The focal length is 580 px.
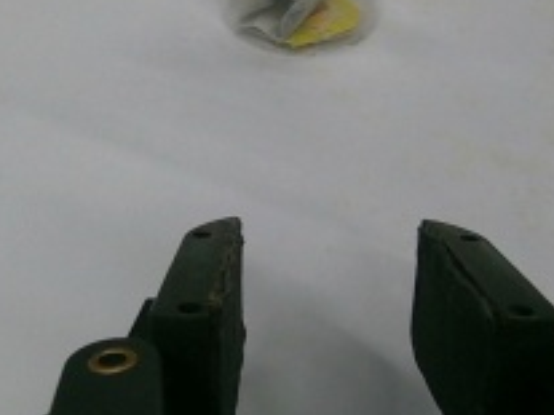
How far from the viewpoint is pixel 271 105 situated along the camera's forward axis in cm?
16.1

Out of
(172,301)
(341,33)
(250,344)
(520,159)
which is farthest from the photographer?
(341,33)

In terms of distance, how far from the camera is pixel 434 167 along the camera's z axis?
0.148 m

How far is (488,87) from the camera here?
16.7 centimetres

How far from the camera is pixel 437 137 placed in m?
0.154

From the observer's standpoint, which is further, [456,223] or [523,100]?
[523,100]

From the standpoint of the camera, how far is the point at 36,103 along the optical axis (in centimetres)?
16.1

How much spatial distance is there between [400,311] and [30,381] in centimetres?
7.6

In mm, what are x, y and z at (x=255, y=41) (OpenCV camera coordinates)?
(-6, -50, 179)

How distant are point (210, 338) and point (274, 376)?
0.155 ft

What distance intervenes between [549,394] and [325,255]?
67mm

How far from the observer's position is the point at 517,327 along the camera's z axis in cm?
6.8

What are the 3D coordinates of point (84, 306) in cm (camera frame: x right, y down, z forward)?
(-4.1, 2.1, 12.2)

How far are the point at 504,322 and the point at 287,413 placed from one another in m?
0.054

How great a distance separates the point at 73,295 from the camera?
12.4 centimetres

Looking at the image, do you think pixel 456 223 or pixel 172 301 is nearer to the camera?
pixel 172 301

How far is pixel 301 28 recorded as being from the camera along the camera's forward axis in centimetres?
17.7

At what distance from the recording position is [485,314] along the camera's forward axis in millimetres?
71

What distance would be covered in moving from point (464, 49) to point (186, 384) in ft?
0.475

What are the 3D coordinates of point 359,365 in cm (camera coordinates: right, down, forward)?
(1.7, 3.2, 11.4)

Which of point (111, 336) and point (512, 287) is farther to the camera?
point (111, 336)

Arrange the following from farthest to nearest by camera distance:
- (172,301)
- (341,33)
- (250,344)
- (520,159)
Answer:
(341,33)
(520,159)
(250,344)
(172,301)
